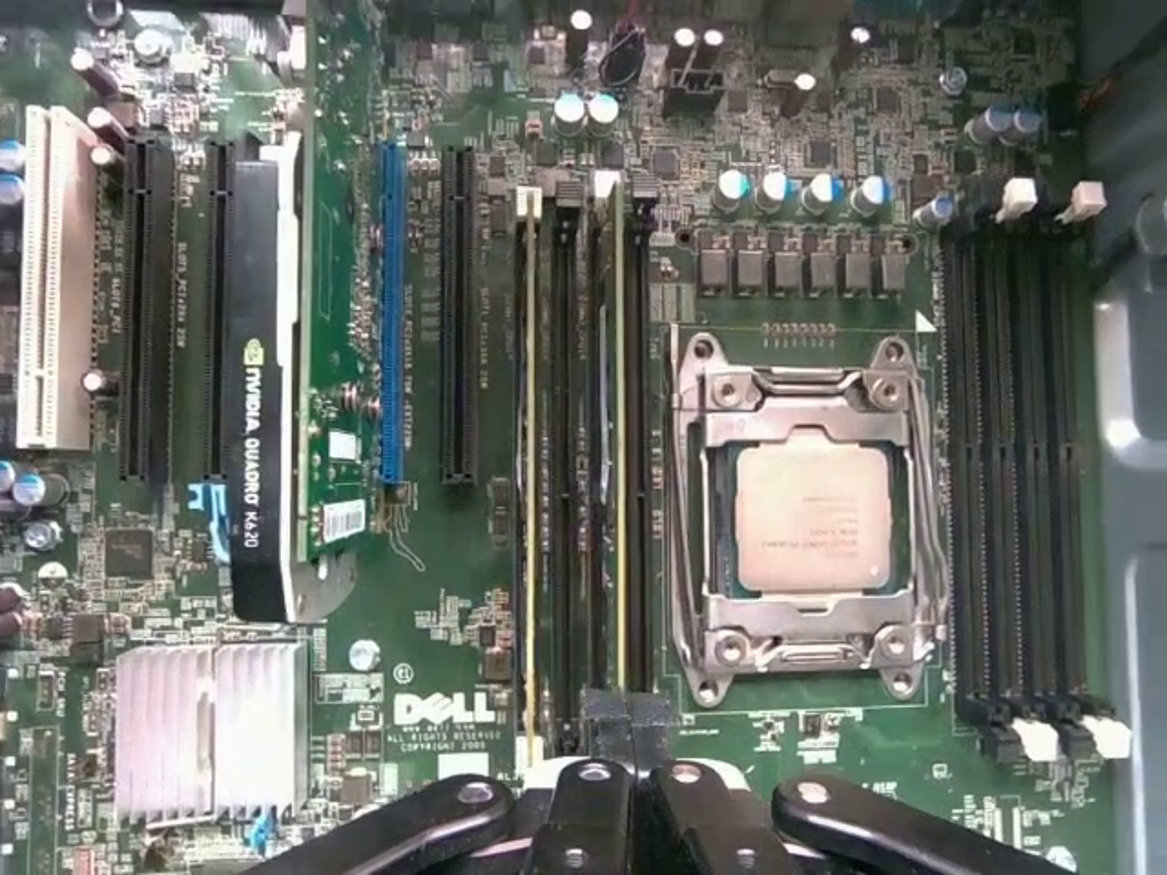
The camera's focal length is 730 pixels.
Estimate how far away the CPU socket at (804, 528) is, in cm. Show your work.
Actual size ≈ 8.3 cm
Edges: (800, 368), (809, 671)
Size in pixels = √((809 − 800)² + (671 − 368)²) = 303 px
Distance = focal length × actual size ÷ size in pixels = 730 × 8.3 ÷ 303 = 20.0 cm
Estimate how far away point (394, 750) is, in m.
0.192
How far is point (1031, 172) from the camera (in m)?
0.214
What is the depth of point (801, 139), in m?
0.209
